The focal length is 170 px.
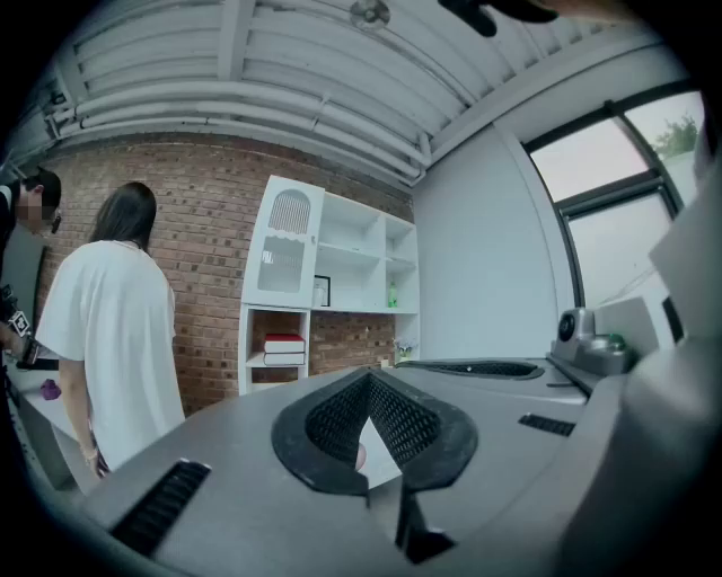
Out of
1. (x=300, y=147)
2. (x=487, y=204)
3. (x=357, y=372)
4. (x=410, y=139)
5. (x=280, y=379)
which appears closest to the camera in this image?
(x=357, y=372)

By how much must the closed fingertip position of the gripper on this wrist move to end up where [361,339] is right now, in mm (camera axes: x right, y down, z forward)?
(-22, 335, 1071)

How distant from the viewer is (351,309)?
86.4 cm

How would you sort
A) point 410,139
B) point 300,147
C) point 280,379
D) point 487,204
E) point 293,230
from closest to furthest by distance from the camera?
1. point 293,230
2. point 280,379
3. point 487,204
4. point 300,147
5. point 410,139

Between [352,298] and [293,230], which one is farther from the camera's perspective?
[352,298]

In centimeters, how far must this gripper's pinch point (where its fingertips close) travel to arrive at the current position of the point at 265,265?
72.6

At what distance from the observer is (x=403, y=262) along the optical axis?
41.46 inches

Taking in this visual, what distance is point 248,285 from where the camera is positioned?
623mm

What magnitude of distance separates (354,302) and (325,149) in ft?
4.321

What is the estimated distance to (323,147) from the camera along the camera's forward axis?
112.4 centimetres

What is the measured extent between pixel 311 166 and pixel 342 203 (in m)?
0.619

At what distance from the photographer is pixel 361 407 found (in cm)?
9.4

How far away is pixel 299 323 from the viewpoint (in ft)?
3.257

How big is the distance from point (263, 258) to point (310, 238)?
0.238m

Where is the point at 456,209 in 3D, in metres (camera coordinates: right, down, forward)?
(0.764, -0.633, 1.232)

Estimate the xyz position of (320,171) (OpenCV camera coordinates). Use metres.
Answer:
(-0.350, -0.939, 1.226)

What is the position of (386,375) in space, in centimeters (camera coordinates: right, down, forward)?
(1.4, 5.6, 9.7)

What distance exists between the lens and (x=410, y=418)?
0.067 metres

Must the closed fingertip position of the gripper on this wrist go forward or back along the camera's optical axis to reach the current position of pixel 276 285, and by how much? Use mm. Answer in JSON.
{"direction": "forward", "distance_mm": 578}

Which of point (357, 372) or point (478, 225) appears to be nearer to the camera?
point (357, 372)

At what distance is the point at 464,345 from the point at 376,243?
939 millimetres

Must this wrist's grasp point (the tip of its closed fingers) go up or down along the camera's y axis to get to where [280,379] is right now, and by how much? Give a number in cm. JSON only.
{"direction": "down", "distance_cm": 49.0}

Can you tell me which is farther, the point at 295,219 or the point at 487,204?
the point at 487,204

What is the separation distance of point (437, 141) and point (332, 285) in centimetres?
164.8

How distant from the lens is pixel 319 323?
1.055 m

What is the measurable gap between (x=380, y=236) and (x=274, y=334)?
2.789ft

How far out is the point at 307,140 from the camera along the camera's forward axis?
104.6cm
